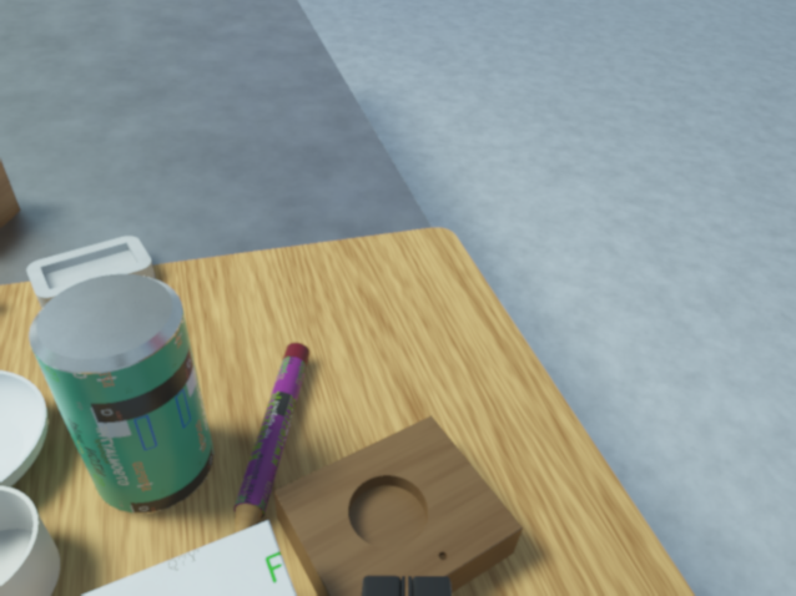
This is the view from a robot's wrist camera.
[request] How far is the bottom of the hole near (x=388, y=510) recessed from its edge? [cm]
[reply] 1.0cm
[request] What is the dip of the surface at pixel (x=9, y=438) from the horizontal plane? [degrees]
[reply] 0°
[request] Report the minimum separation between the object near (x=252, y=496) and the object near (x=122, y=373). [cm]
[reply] 2.2cm
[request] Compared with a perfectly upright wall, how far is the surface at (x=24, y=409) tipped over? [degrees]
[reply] 51°
